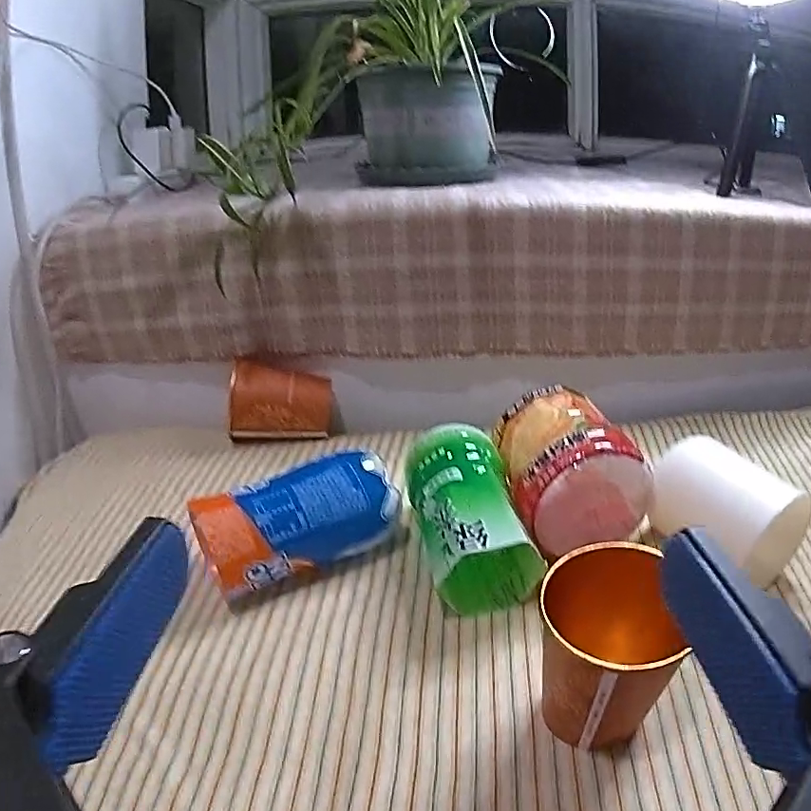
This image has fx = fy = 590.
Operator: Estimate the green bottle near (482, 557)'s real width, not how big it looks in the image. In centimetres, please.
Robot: 5.5 centimetres
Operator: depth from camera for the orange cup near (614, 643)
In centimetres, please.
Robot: 25.0 centimetres
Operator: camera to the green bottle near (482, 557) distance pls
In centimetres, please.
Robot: 29.0 centimetres
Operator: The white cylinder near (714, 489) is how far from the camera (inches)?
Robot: 12.0 inches
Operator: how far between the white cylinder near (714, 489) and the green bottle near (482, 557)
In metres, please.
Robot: 0.143 metres
